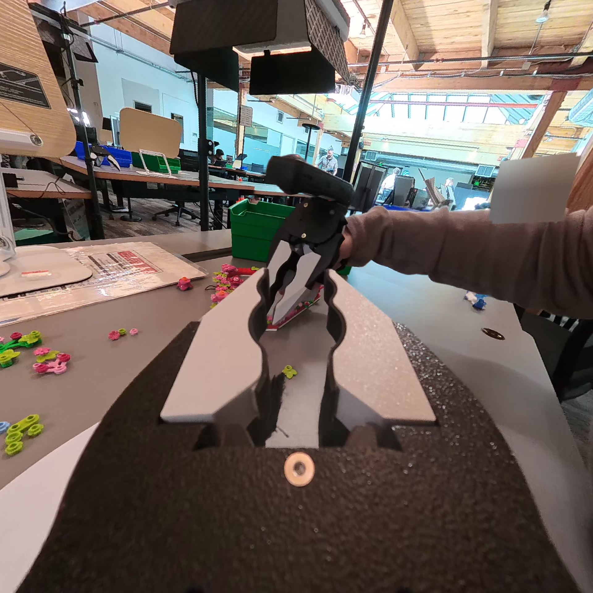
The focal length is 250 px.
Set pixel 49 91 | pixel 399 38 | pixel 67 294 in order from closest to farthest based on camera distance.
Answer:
pixel 67 294 → pixel 49 91 → pixel 399 38

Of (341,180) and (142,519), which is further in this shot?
(341,180)

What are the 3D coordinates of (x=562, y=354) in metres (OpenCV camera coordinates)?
(0.801, 0.175, 0.748)

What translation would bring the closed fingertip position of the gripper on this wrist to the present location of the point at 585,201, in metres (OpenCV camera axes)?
(1.285, -0.409, 0.956)

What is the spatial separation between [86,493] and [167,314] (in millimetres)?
297

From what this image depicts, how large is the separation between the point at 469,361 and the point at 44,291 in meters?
0.563

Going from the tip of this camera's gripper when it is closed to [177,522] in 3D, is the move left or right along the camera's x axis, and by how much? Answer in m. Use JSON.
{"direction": "left", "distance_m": 0.021}

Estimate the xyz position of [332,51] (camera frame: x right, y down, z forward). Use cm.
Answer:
(6.0, -41.3, 41.9)

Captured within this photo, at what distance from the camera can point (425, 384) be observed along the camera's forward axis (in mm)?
71

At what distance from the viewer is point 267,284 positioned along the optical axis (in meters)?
0.128

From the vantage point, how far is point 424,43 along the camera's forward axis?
14.861 feet

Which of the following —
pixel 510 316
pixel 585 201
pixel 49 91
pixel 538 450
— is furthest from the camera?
pixel 585 201

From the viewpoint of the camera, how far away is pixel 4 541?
0.405 feet

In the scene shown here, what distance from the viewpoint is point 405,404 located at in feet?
0.217

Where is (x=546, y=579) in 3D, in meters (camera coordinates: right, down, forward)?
(0.040, 0.046, 0.040)

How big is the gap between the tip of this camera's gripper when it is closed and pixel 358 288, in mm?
381

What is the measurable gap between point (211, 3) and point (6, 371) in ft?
1.868

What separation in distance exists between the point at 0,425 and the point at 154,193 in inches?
70.94

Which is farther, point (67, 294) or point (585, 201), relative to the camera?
point (585, 201)

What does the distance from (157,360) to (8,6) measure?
1.795ft

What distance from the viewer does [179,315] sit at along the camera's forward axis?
12.63 inches

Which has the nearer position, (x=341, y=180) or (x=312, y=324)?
(x=341, y=180)

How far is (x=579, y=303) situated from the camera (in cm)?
27.5

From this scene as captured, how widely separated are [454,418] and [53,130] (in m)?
0.550

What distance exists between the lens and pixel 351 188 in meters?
0.294

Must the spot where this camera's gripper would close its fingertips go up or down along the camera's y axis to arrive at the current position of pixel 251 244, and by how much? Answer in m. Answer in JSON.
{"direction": "up", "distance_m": 0.095}

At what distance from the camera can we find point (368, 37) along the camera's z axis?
465.6 centimetres
